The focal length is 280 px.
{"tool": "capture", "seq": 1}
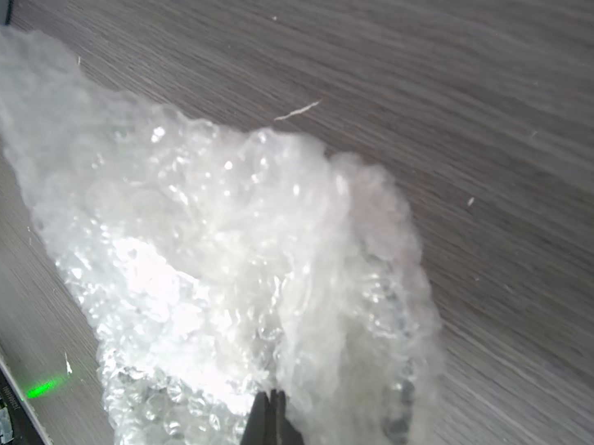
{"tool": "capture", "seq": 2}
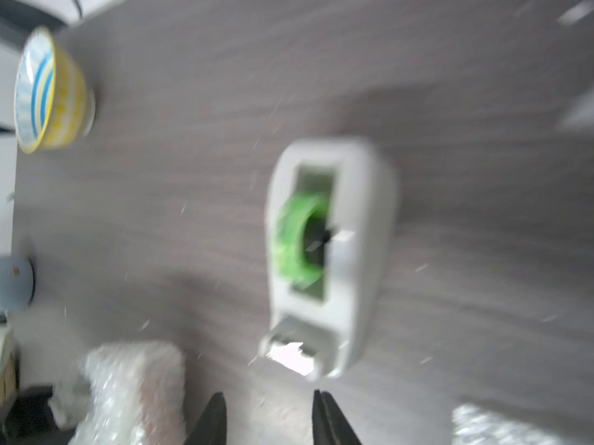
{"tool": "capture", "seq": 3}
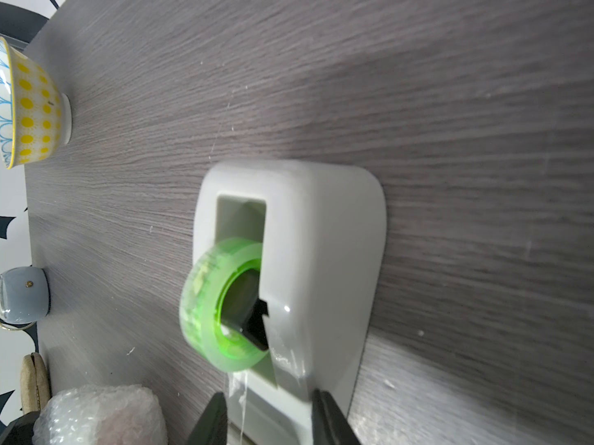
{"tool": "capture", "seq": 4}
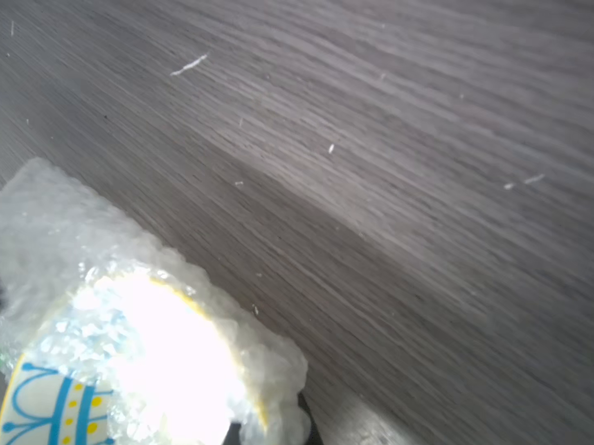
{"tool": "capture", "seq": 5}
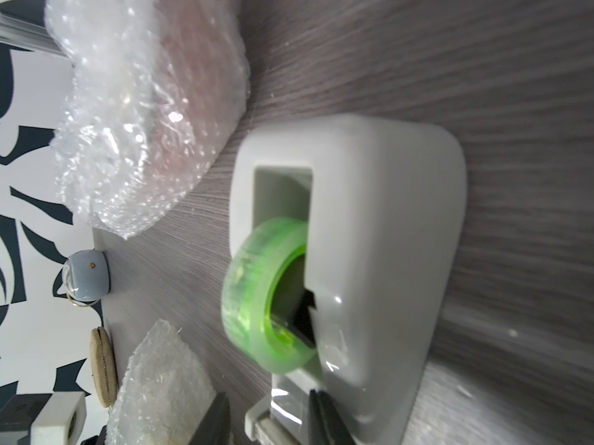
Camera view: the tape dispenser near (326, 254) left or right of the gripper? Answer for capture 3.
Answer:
right
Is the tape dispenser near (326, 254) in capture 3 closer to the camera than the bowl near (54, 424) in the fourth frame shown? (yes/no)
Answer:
Yes.
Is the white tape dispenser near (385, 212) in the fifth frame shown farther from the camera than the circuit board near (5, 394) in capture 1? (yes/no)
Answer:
No.
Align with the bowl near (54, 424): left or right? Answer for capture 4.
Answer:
left
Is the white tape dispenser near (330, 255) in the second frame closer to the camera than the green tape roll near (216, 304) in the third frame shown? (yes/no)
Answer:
No.
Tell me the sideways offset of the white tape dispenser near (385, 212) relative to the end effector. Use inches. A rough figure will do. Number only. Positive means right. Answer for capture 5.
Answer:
+1
